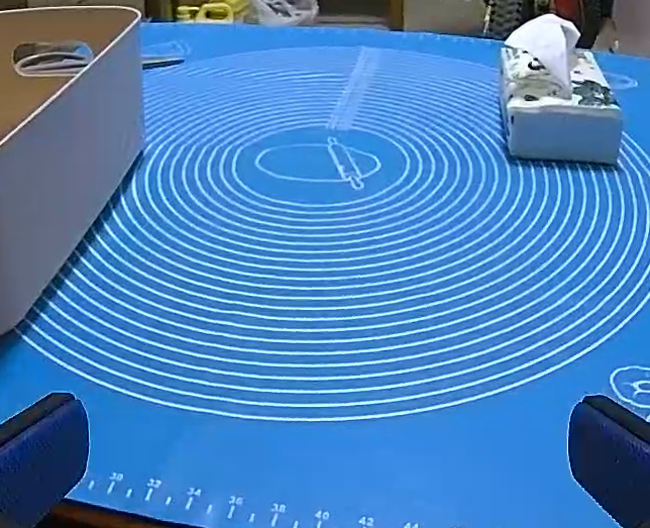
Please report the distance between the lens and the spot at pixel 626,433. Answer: roughly 111 millimeters
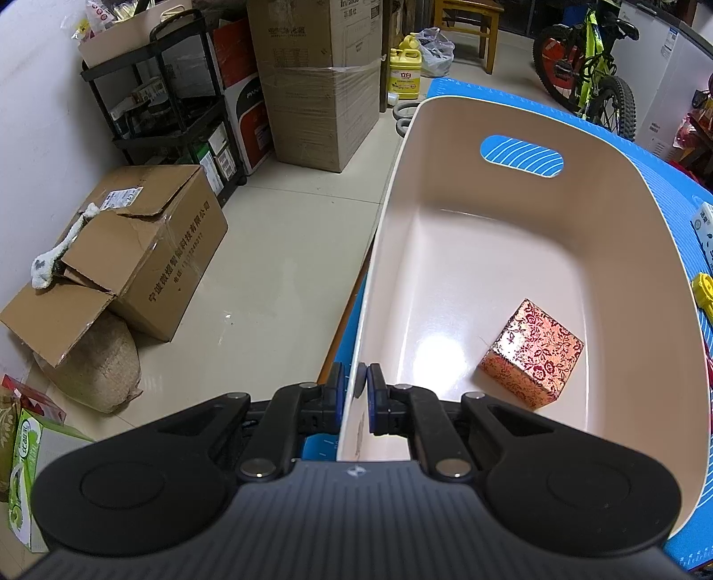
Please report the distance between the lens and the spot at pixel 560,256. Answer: roughly 291 millimeters
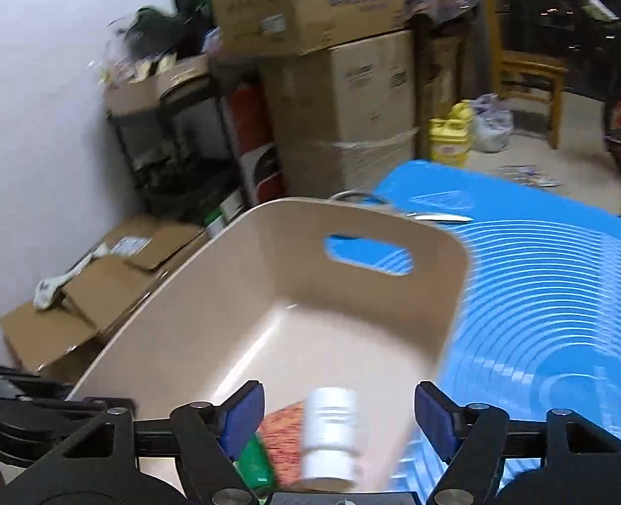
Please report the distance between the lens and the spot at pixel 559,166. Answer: roughly 1437 millimeters
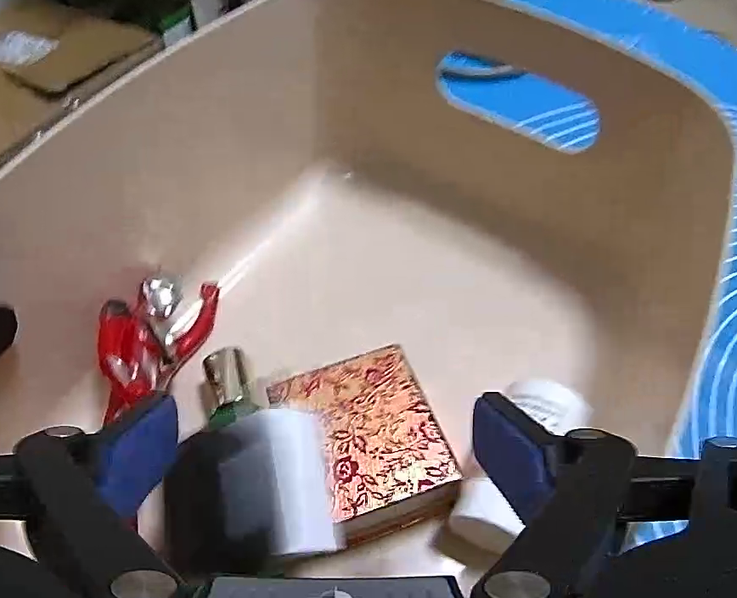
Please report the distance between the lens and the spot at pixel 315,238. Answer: roughly 321 millimeters
